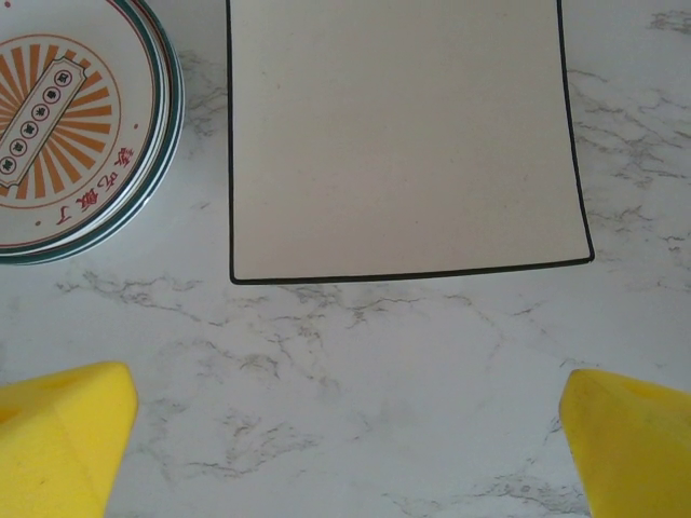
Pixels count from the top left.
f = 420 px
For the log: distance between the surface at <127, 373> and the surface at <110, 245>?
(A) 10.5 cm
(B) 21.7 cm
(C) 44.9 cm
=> B
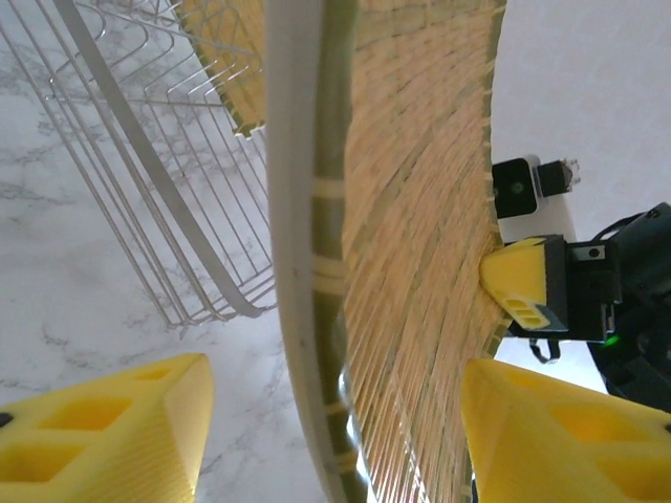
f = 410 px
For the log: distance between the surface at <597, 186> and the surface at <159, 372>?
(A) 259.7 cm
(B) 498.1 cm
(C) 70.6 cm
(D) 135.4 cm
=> C
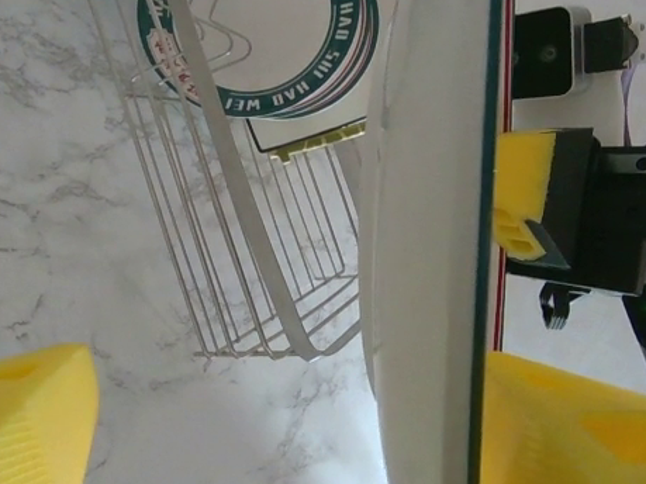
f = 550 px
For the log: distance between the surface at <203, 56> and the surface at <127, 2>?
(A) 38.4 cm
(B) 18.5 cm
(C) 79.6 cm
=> B
